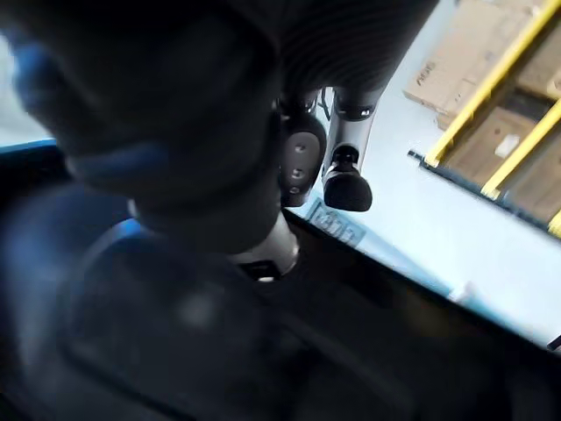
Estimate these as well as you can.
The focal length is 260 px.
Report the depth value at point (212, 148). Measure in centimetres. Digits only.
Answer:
5.8
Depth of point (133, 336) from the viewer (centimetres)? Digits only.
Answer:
16.1
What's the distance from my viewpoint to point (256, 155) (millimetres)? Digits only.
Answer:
66
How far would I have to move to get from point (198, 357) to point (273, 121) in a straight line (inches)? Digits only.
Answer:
5.7
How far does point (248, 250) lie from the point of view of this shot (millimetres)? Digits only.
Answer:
96
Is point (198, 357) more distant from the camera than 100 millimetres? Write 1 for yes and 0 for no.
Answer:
1
